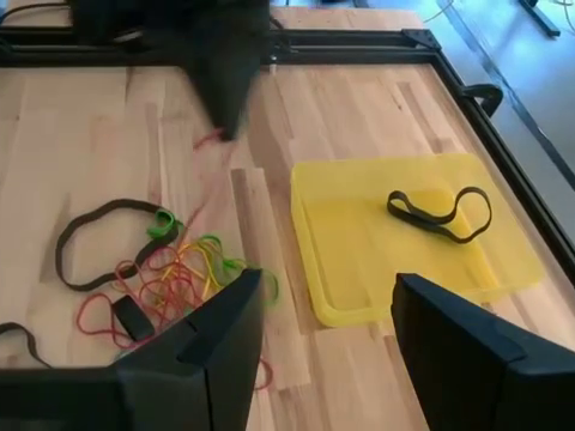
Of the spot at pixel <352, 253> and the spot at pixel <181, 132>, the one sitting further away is the spot at pixel <181, 132>.
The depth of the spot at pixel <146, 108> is 557 millimetres.
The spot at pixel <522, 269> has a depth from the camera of 446 millimetres.
